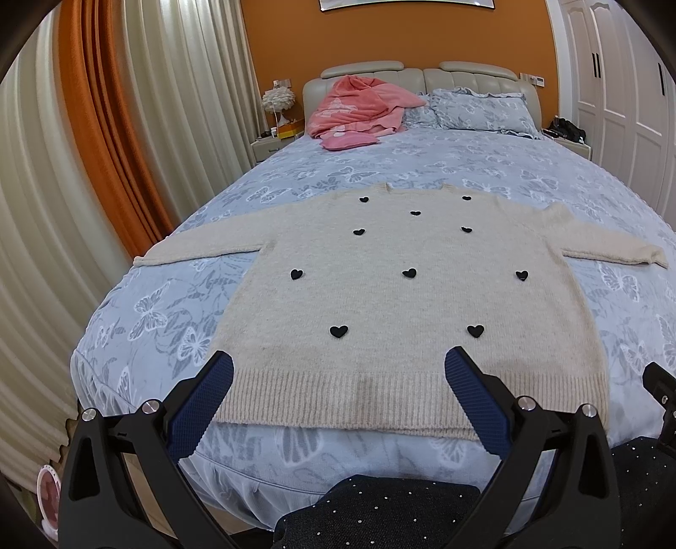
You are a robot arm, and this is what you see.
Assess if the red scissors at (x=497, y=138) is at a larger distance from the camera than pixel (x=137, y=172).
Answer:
This photo doesn't show any red scissors.
For this image, determine the depth of the cream sweater at (x=393, y=296).
Answer:
Roughly 0.315m.
